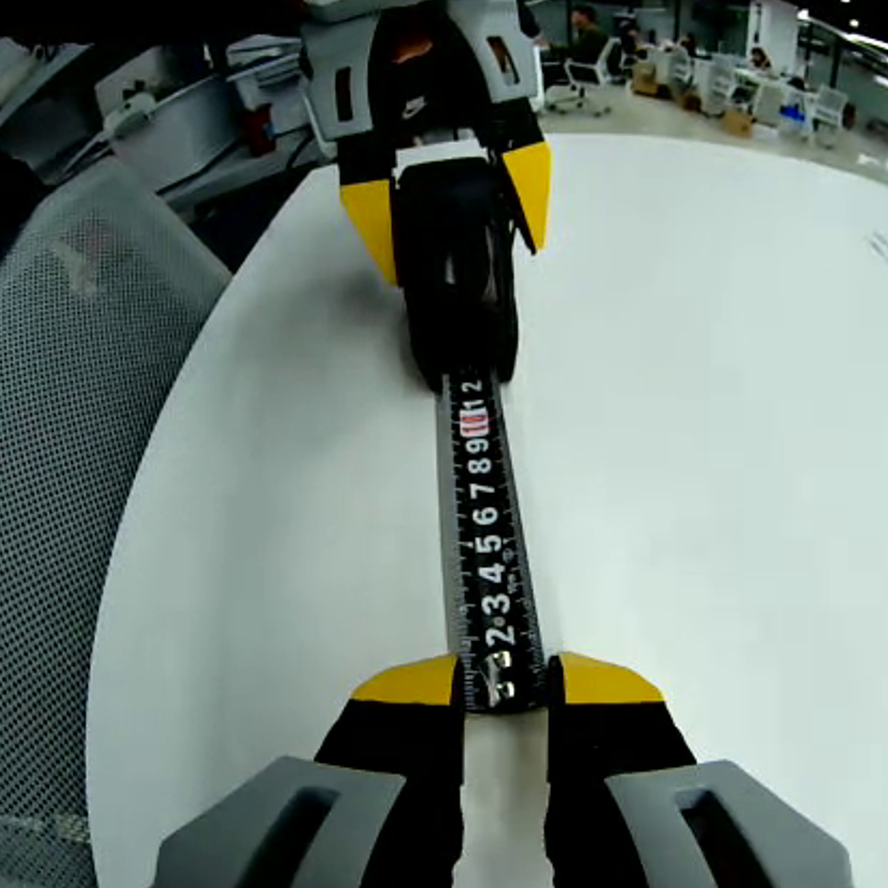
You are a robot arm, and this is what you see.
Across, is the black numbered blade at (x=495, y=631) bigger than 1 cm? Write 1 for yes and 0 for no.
1
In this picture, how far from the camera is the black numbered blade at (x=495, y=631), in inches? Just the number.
4.7
